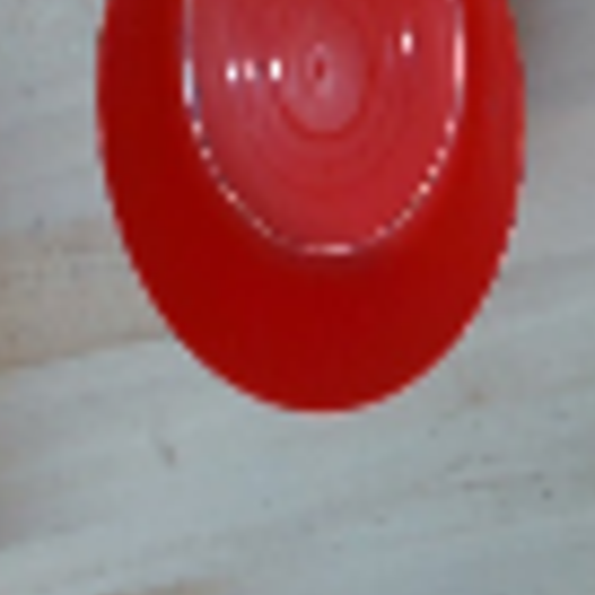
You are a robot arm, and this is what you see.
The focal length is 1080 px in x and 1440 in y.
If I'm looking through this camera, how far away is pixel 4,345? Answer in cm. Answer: Looks like 40.6 centimetres.
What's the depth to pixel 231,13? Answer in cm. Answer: Pixel 231,13 sits about 35.7 centimetres away.
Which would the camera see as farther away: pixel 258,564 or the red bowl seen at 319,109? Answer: It's pixel 258,564.
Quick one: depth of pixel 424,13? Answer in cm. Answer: The depth is 34.9 centimetres.
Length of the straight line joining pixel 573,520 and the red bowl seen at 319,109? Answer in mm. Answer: Approximately 154 millimetres.
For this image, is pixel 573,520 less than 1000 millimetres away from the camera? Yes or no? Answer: Yes.
